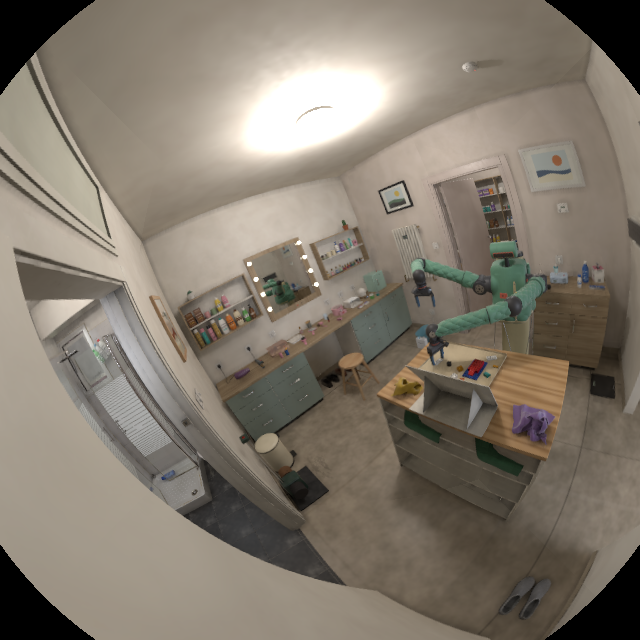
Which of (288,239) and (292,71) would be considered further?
(288,239)

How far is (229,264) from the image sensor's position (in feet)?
8.36

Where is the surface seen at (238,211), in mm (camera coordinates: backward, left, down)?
(-2525, 985, -1311)

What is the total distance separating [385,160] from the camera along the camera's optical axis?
8.075 ft

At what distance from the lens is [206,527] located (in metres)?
1.43

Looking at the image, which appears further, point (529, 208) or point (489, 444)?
point (529, 208)

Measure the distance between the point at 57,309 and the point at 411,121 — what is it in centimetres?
399.4

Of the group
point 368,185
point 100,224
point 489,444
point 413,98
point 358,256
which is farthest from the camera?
point 358,256

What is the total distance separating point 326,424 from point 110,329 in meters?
2.64

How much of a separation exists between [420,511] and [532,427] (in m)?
1.06

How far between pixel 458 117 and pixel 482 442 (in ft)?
9.10

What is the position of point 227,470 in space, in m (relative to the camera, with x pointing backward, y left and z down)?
(-1.042, 0.508, 0.827)

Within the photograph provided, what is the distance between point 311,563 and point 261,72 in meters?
2.83

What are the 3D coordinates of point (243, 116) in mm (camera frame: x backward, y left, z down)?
(-924, 430, -1143)

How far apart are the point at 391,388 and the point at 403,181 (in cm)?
247.0

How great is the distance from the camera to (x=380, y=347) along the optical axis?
320.8cm

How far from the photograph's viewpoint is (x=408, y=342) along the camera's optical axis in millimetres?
3271

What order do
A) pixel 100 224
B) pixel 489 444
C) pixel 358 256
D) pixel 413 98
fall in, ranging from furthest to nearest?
pixel 358 256
pixel 413 98
pixel 489 444
pixel 100 224

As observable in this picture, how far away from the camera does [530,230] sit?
153.6 cm

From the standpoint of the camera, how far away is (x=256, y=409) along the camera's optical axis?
7.658ft

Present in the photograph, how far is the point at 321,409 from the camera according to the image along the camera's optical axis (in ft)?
8.82

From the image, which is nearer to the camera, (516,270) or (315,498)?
(516,270)

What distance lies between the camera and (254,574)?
22.2 centimetres
